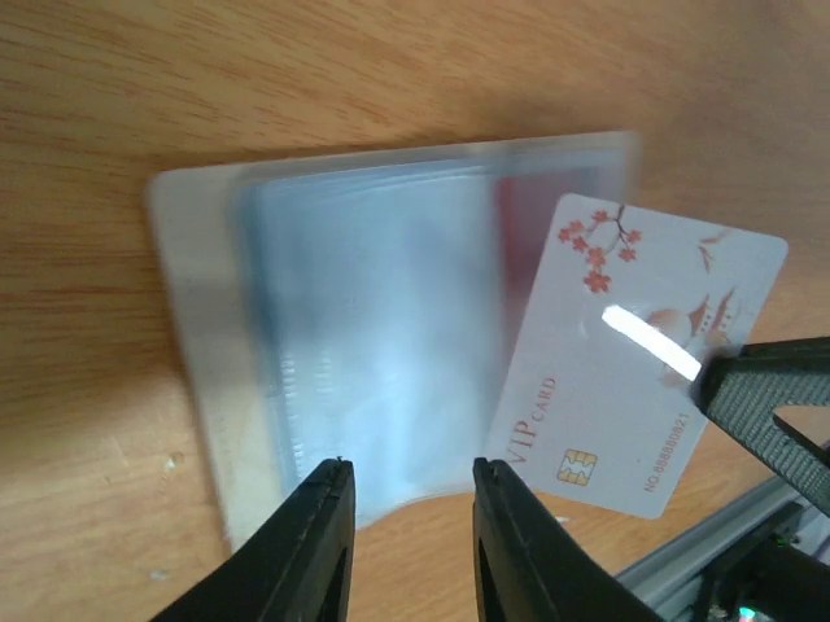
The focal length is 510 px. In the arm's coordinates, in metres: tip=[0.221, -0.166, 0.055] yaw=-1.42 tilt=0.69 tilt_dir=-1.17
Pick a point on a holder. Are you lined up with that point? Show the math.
Holder: at (378, 351)
Where the gripper would land if lowered straight down: (312, 405)
Gap right in the picture ≈ 0.019 m
Gap up in the picture ≈ 0.010 m
Picture right, in the arm's axes = (cos(yaw), sin(yaw)) = (cos(-1.42), sin(-1.42)) = (0.150, -0.989)
Picture up, in the arm's axes = (-sin(yaw), cos(yaw)) = (0.989, 0.150)
Move = gap right × picture right + gap up × picture up = 0.019 × (0.150, -0.989) + 0.010 × (0.989, 0.150) = (0.013, -0.017) m
New position = tip + move = (0.221, -0.166) + (0.013, -0.017) = (0.234, -0.183) m
Distance to move = √(0.013² + (-0.017)²) = 0.021 m
Lined up (within 0.02 m)? 0.021 ≥ 0.02, so no
